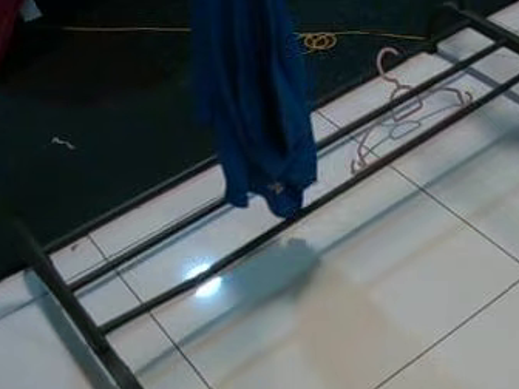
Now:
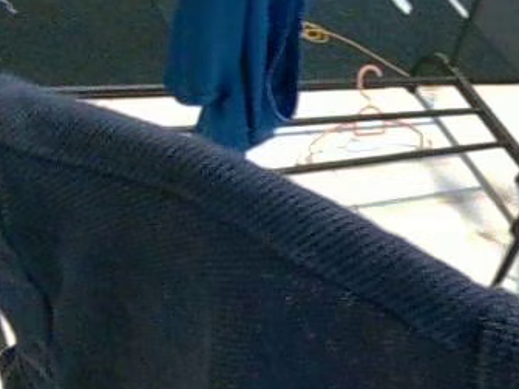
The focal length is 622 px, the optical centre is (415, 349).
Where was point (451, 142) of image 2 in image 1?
[491, 85]
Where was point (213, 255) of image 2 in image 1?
moved
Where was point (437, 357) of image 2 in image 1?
moved
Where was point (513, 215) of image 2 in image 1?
out of view
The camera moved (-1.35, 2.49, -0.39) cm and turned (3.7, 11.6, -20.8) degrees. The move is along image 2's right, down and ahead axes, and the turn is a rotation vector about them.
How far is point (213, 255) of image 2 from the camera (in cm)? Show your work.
Same point in image 1: it moved, so can't triangulate
Depth: about 11.7 cm
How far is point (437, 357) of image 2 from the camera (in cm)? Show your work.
Same point in image 1: it moved, so can't triangulate
Depth: about 9.7 cm
